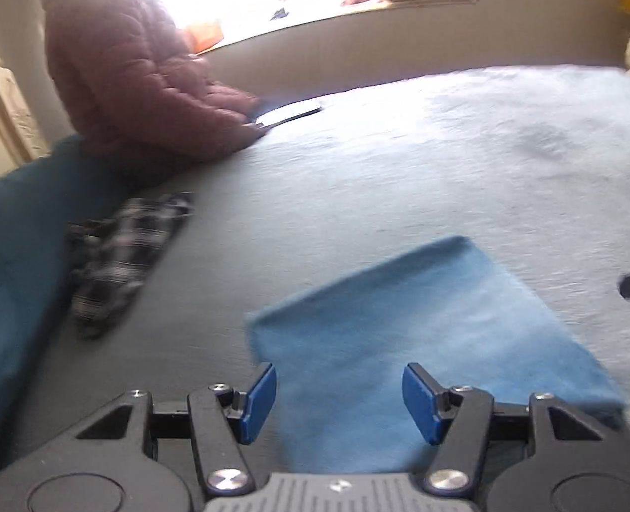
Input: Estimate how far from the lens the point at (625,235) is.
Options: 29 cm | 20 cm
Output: 29 cm
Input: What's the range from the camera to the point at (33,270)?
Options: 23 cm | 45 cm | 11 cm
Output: 45 cm
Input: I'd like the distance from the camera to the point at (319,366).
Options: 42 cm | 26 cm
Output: 26 cm
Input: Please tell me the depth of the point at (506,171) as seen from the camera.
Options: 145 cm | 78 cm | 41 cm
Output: 41 cm
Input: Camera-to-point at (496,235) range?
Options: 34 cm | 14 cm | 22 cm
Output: 34 cm
